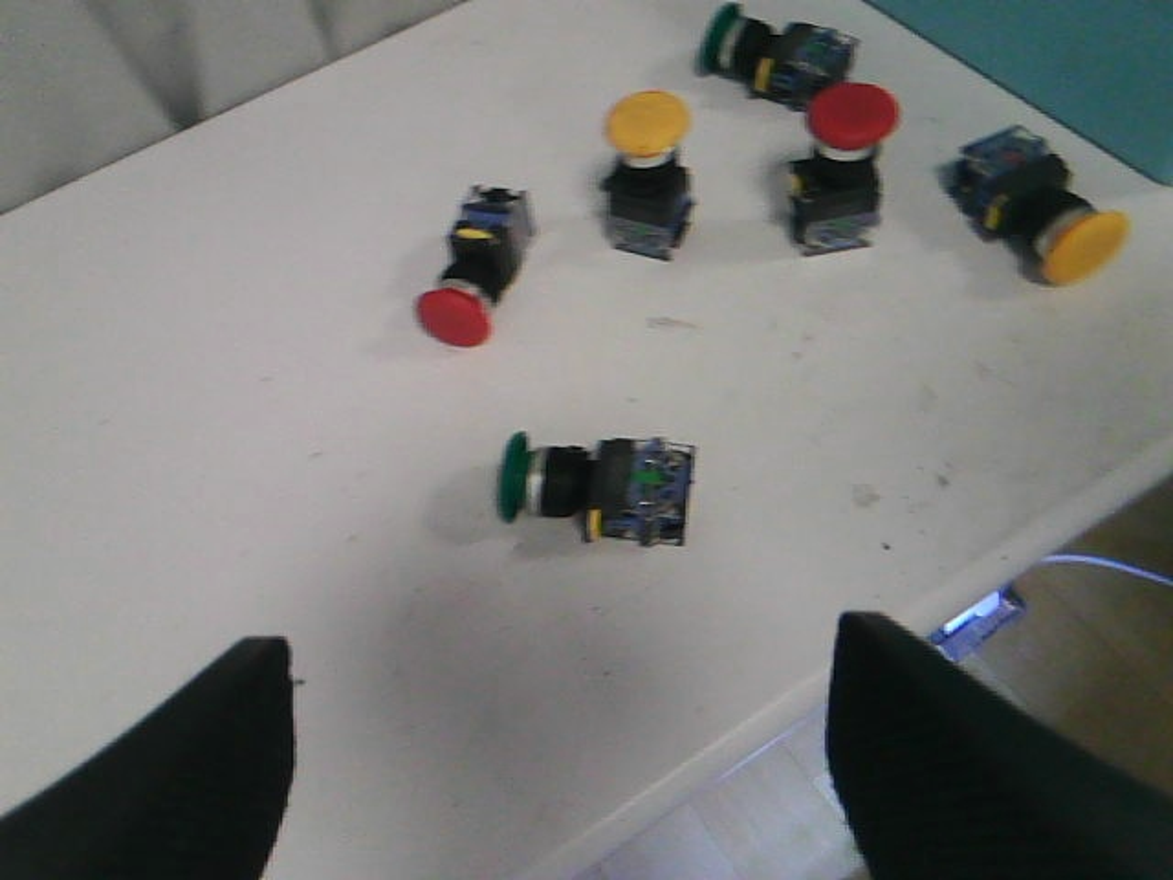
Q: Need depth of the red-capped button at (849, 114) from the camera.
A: 382 millimetres
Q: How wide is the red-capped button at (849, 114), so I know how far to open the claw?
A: 36 millimetres
